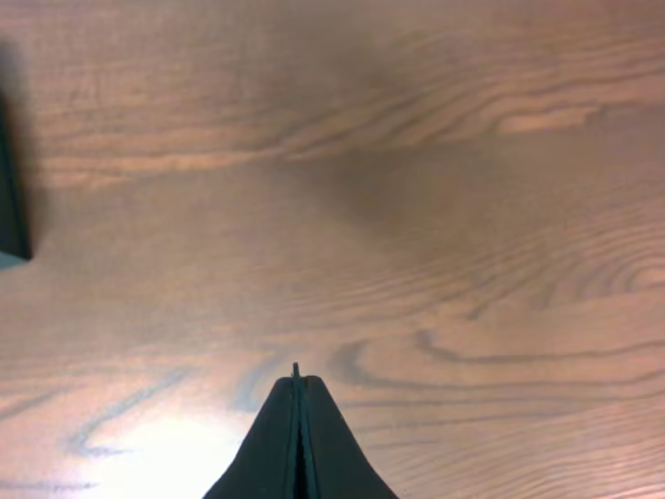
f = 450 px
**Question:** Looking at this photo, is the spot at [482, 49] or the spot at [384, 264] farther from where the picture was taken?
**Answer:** the spot at [482, 49]

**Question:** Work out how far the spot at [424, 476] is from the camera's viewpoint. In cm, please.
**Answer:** 39.4 centimeters

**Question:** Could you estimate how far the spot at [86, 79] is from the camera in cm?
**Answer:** 42.2 centimeters

